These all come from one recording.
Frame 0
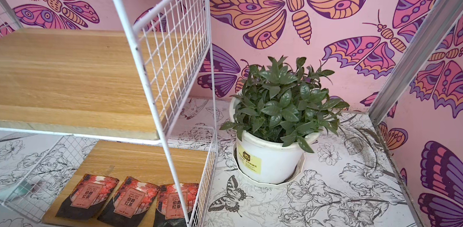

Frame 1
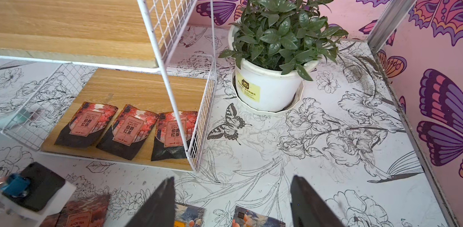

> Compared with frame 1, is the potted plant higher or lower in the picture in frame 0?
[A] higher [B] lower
B
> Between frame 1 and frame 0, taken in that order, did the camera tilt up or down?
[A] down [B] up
B
